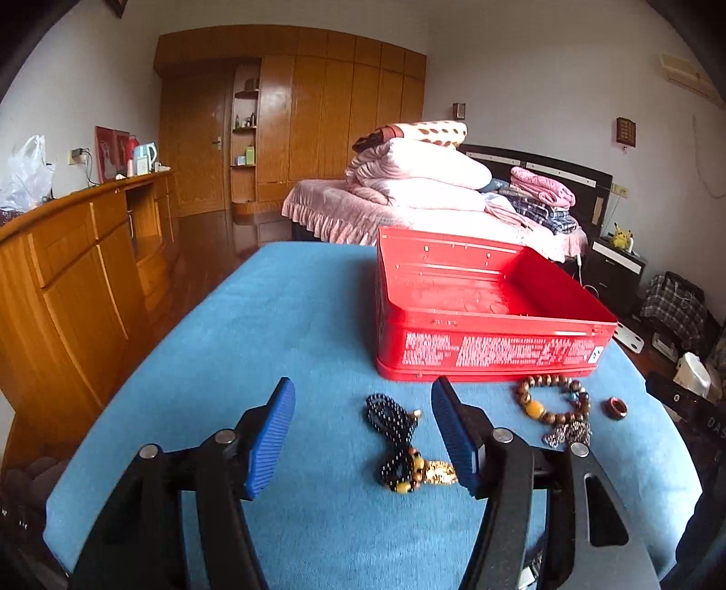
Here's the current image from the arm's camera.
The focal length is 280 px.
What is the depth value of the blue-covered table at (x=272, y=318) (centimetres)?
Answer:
Close to 28 centimetres.
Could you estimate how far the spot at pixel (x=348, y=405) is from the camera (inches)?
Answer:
The spot at pixel (x=348, y=405) sits about 8 inches away.
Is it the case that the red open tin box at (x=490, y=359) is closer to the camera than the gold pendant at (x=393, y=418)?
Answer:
No
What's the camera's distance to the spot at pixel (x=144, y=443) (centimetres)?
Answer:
13 centimetres from the camera.
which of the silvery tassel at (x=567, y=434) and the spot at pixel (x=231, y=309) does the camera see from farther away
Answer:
The spot at pixel (x=231, y=309), by depth.
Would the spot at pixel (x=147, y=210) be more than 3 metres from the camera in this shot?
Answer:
No
